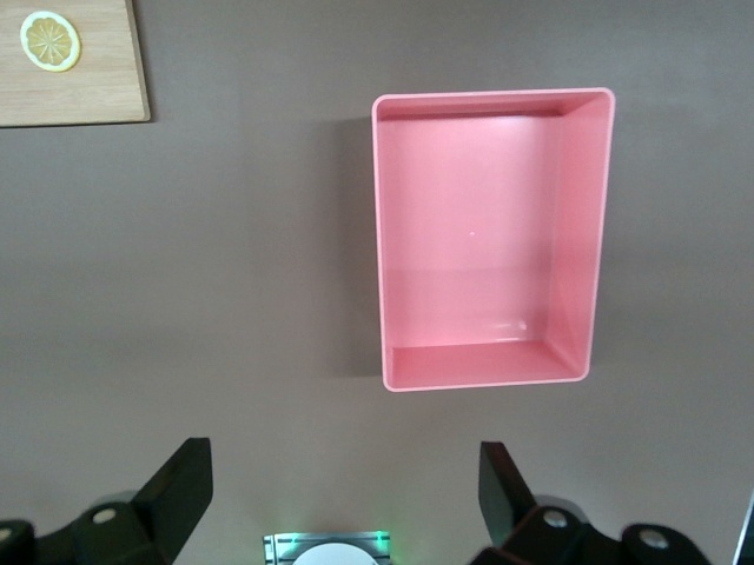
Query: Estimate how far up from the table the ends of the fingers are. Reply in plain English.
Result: The tool tip's height over the table is 43.0 centimetres.
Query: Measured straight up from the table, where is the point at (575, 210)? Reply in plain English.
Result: The point at (575, 210) is 4.4 centimetres above the table.
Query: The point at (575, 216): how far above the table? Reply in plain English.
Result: Relative to the table, the height of the point at (575, 216) is 4.5 centimetres.
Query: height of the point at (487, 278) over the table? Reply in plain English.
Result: Relative to the table, the height of the point at (487, 278) is 0.0 centimetres.
